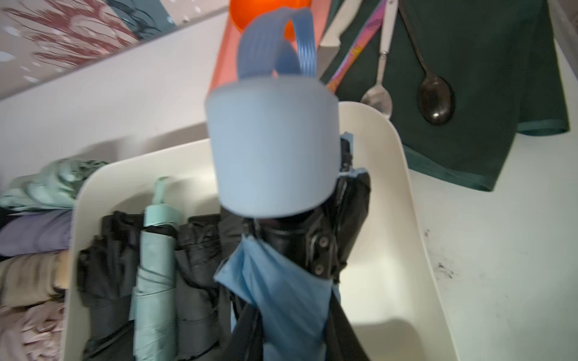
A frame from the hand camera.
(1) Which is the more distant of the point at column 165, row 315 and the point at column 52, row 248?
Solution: The point at column 52, row 248.
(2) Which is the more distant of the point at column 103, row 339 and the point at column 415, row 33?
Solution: The point at column 415, row 33.
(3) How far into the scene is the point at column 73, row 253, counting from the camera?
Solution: 22.7 cm.
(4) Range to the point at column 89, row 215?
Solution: 24.7 cm.
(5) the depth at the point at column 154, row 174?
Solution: 28.0 cm.
